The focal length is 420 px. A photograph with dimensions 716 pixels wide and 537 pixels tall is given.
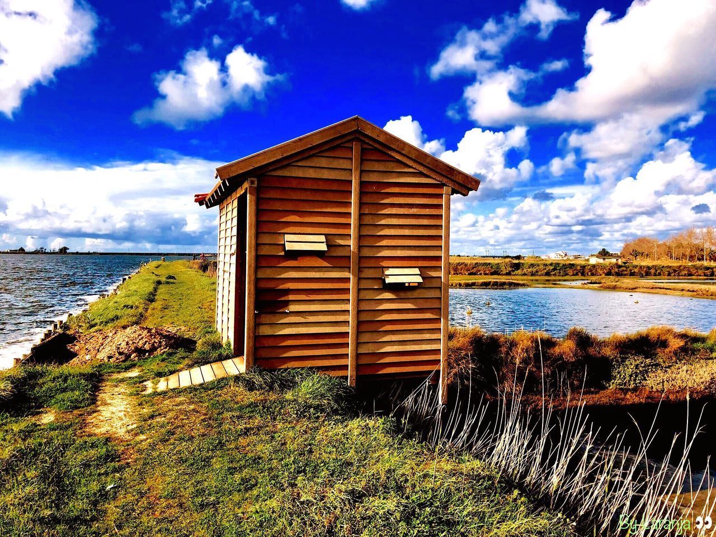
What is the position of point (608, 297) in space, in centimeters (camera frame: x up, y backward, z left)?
(-217, -3191, -1886)

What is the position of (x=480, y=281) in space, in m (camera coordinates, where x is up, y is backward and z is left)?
(-1.18, -39.56, -11.47)

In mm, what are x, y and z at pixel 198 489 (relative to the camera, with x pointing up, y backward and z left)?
(-2310, -4422, 1668)

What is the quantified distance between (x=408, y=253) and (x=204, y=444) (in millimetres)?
4864

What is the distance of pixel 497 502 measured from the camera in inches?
167

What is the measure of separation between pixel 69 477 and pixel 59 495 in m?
0.33

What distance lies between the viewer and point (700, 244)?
249 ft

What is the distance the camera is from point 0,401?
6.26 meters

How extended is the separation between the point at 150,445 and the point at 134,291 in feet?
66.0

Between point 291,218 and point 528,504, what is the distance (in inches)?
217

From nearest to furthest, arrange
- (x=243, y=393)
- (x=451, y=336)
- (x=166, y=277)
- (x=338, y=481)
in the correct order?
(x=338, y=481), (x=243, y=393), (x=451, y=336), (x=166, y=277)

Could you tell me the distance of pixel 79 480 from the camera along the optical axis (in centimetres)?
457

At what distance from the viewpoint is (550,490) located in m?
5.39

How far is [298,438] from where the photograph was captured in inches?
214

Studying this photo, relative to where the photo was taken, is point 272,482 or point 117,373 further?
point 117,373

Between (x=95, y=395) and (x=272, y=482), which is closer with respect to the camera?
(x=272, y=482)

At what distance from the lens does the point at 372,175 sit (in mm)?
8070

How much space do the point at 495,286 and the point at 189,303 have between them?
2631 cm

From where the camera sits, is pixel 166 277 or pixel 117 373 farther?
pixel 166 277

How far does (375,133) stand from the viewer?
7.97 meters

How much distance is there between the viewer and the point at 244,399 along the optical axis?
6.61 m

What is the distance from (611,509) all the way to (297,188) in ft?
21.6

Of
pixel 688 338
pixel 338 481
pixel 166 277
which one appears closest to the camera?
pixel 338 481
